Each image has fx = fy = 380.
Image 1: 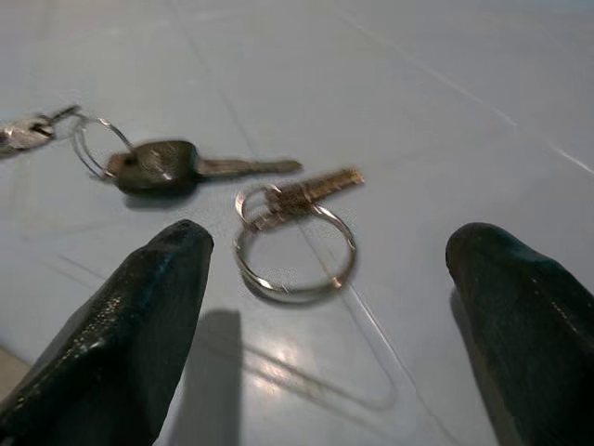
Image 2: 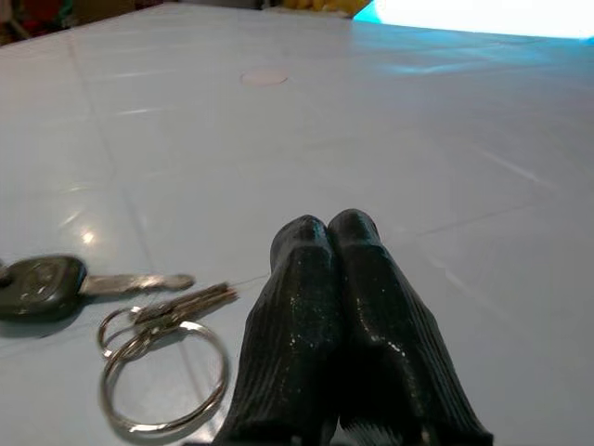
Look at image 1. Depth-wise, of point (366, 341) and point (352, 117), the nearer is point (366, 341).
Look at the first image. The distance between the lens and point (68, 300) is 0.14 meters.
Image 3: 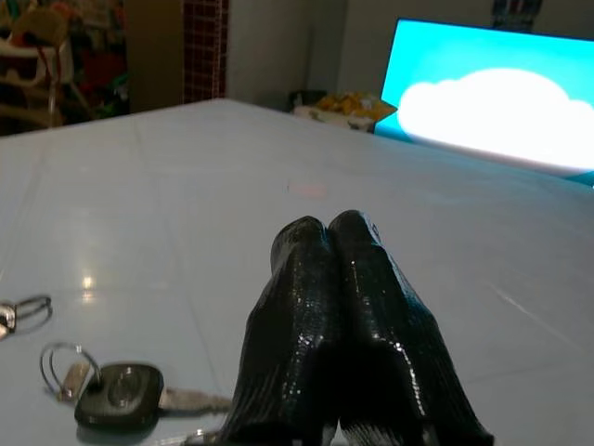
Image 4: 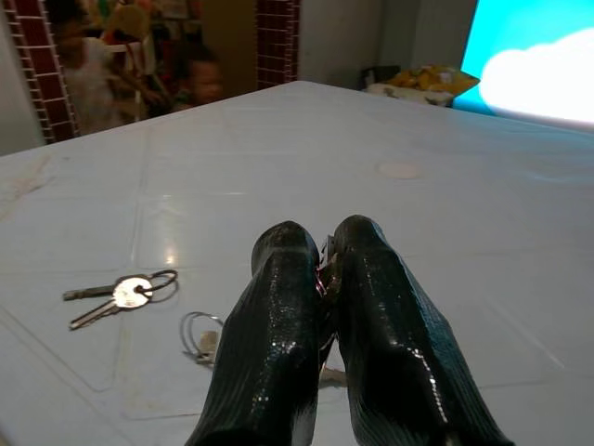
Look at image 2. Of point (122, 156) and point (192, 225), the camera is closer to point (192, 225).
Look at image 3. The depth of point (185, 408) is 0.18 meters.
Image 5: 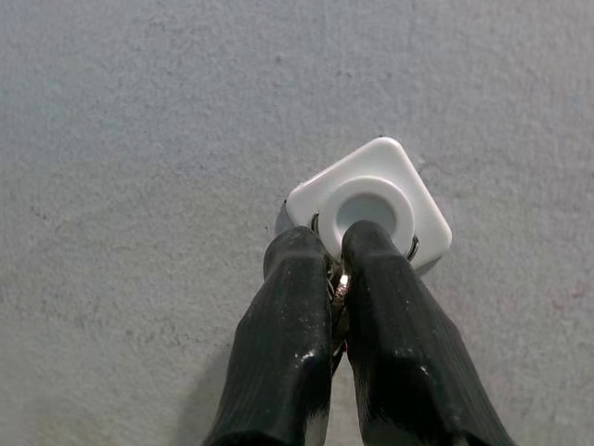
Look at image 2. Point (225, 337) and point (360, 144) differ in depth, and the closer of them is point (225, 337).
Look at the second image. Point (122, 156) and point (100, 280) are 0.14 meters apart.
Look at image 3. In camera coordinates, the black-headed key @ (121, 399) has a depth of 0.18 meters.
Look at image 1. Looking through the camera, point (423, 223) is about 0.15 meters away.
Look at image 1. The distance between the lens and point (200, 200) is 0.17 meters.
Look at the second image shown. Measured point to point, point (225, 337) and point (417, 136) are 0.24 meters apart.
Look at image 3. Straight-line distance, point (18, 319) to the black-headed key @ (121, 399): 0.09 meters.
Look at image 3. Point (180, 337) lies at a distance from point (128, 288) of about 0.06 meters.
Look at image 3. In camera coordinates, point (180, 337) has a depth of 0.22 meters.
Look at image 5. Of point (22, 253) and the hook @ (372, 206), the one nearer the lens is the hook @ (372, 206).
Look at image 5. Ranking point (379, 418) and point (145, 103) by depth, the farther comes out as point (145, 103).
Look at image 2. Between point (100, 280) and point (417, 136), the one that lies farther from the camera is point (417, 136).
